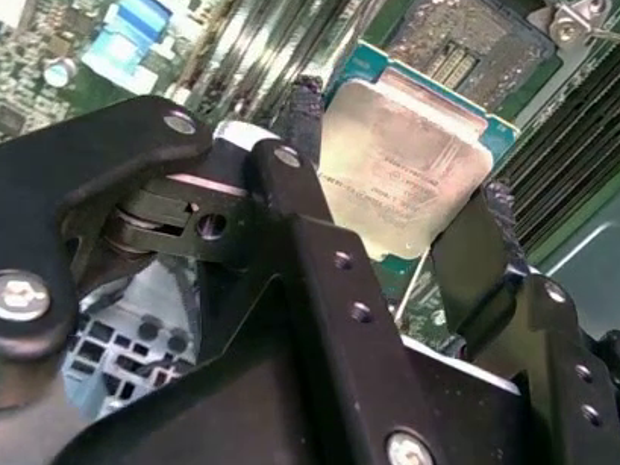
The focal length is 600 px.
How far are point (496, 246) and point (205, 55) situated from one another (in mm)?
133

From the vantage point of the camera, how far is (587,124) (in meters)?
0.219

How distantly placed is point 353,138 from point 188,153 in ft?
0.164

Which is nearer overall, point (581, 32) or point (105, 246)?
point (105, 246)

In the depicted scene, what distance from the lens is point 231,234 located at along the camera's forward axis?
10.8 cm

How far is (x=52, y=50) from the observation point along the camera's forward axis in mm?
221

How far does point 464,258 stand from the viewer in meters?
0.143

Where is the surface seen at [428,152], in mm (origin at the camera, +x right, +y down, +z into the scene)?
(28, -19, 140)

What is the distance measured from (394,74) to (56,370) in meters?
0.096

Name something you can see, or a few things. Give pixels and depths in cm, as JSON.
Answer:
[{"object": "open socket", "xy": [475, 31], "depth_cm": 20.4}]

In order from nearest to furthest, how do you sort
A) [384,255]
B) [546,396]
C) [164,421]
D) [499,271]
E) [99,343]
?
[164,421], [546,396], [499,271], [384,255], [99,343]

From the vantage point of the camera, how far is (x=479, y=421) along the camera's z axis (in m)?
0.082

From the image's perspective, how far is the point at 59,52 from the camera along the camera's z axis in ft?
0.725

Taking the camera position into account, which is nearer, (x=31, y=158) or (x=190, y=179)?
(x=31, y=158)

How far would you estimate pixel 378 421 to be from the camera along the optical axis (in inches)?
2.51

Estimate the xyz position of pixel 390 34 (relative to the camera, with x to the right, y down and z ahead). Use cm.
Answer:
(2.8, -7.0, 20.7)

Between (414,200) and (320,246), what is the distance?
0.222 ft

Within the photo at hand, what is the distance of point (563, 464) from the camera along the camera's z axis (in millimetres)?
73
